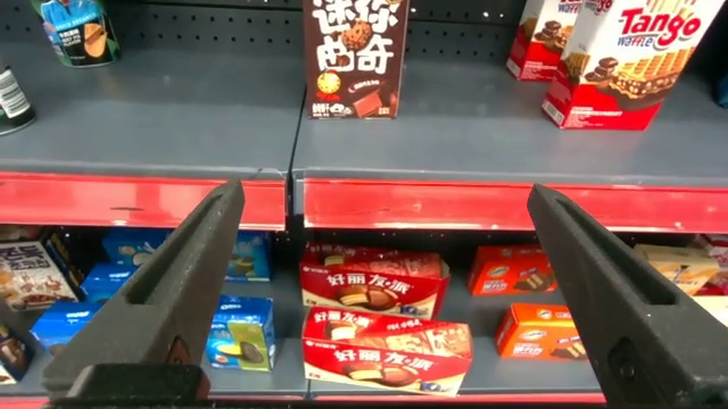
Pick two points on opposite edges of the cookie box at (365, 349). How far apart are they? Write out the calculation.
Physical span ≈ 22.3 cm
Edges: (304, 342), (470, 362)
Span in pixels = √((470 − 304)² + (362 − 342)²) = 167 px
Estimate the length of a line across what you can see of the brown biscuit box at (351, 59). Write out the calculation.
Physical span ≈ 8.4 cm
Edges: (306, 59), (402, 59)
Span in pixels = 402 − 306 = 96 px
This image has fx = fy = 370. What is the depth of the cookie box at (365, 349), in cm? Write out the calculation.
Depth = focal length × physical span ÷ span in pixels = 370 × 22.3 ÷ 167 = 49.4 cm
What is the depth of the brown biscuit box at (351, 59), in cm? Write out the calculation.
Depth = focal length × physical span ÷ span in pixels = 370 × 8.4 ÷ 96 = 32.4 cm
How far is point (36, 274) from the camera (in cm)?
57.1
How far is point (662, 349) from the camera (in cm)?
6.7
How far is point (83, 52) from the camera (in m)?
0.415
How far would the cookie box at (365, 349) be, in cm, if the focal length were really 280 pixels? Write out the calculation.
Depth = focal length × physical span ÷ span in pixels = 280 × 22.3 ÷ 167 = 37.4 cm
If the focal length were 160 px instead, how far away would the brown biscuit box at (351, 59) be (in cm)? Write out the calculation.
Depth = focal length × physical span ÷ span in pixels = 160 × 8.4 ÷ 96 = 14.0 cm
